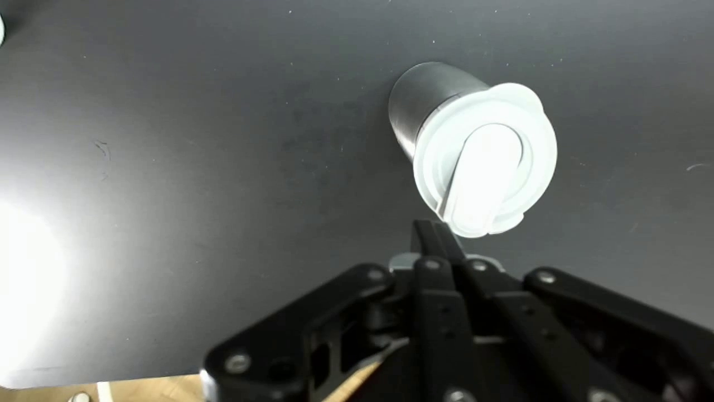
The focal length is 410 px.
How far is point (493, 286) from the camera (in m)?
0.115
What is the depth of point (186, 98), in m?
0.475
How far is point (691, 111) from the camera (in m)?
0.476
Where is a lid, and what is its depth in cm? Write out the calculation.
Pixel: (487, 149)
Edge pixels: (416, 181), (555, 143)
Span in the image = √((555 - 416)² + (181 - 143)²) = 144 px
Actual span ≈ 8.6 cm
Distance from the camera = focal length · actual span / span in the image = 410 · 8.6 / 144 = 24.5 cm
